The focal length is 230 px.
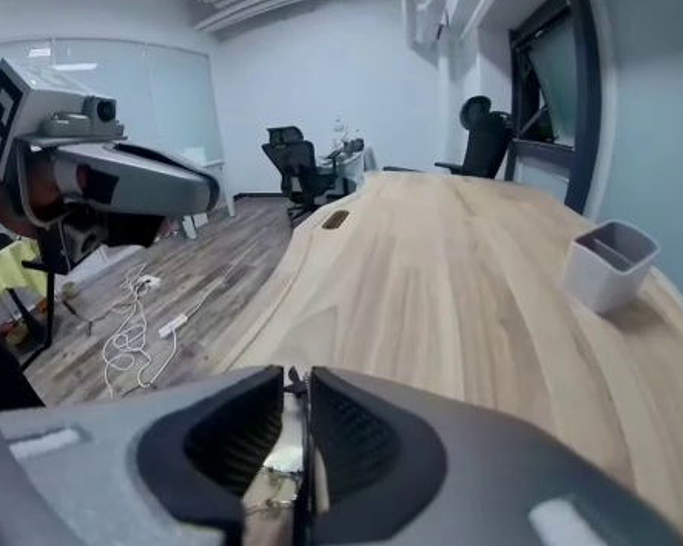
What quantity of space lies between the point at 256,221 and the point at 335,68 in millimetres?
2245

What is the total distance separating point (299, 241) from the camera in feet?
1.294

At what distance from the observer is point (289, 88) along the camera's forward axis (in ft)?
8.333

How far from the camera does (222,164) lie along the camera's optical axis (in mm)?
2507

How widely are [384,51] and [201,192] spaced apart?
11.055 ft

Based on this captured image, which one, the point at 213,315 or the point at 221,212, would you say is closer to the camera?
the point at 213,315

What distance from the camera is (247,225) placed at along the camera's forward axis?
2.567 meters

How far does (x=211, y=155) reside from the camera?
291.0cm

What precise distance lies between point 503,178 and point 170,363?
9.254 feet

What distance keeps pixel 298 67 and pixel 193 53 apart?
1.568 metres

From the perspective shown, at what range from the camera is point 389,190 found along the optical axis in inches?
27.73

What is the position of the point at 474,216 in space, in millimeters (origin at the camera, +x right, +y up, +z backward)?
(305, 121, -501)

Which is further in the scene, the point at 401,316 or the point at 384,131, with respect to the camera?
the point at 384,131

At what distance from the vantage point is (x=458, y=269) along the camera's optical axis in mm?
316

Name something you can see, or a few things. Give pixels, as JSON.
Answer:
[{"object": "glasses", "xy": [279, 466]}, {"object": "small grey cup", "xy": [611, 262]}]

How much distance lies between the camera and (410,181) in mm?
835

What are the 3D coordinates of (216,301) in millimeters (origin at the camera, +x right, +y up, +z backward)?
(-816, -204, -1390)
